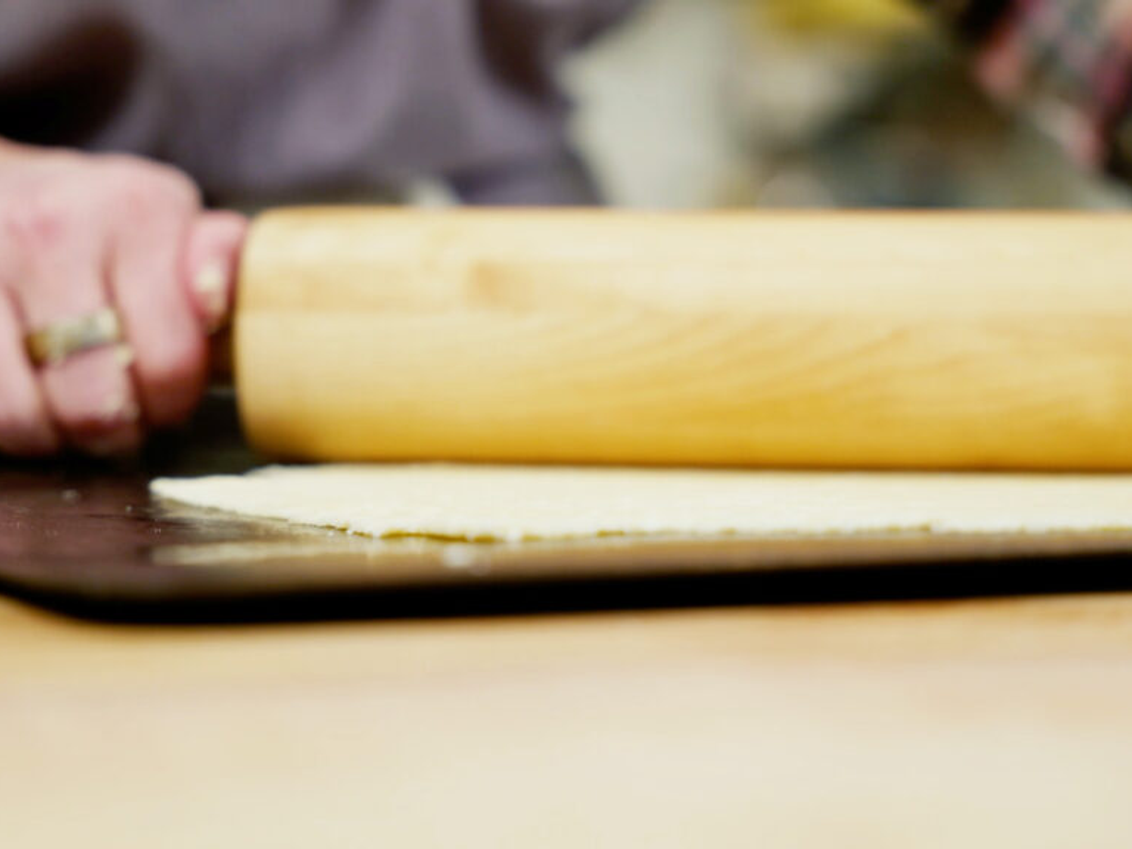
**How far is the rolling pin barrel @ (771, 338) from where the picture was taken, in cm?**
32.4 centimeters

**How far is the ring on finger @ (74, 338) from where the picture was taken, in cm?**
34.0 centimeters

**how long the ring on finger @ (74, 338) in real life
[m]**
0.023 meters

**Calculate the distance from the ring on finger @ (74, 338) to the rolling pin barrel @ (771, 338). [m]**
0.162 meters

